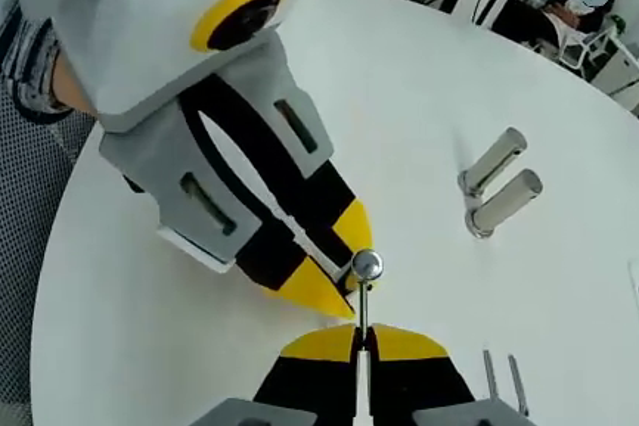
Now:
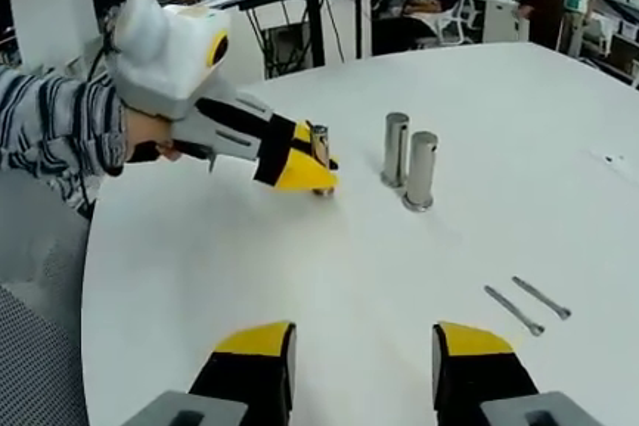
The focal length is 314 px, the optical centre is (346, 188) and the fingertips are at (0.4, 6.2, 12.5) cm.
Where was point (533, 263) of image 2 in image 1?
[530, 348]
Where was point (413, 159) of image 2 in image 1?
[506, 188]
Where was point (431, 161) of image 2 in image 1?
[521, 203]
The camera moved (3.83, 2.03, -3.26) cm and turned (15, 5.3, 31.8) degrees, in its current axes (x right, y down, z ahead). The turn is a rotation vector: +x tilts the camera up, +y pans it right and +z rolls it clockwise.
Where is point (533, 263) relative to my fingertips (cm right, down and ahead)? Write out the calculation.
In image 1: (530, 348)
Lens distortion: too large to triangulate
Depth ≈ 20.2 cm
Right of the camera ≈ 14.2 cm
Down from the camera ≈ 5.7 cm
From the fingertips = (right, down, depth) - fingertips = (14.2, 5.7, 20.2) - (0.4, 6.2, 12.5) = (13.8, -0.5, 7.7) cm
Between the fingers? no
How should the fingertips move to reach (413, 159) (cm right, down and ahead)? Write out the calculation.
In image 1: (506, 188)
Lens distortion: too large to triangulate
Depth ≈ 23.3 cm
Right of the camera = (x - centre x) × depth / focal length = (413 - 346) × 23.3 / 314 = 5.0 cm
Down from the camera = (y - centre y) × depth / focal length = (159 - 188) × 23.3 / 314 = -2.2 cm
From the fingertips = (right, down, depth) - fingertips = (5.0, -2.2, 23.3) - (0.4, 6.2, 12.5) = (4.6, -8.4, 10.8) cm
Between the fingers? no
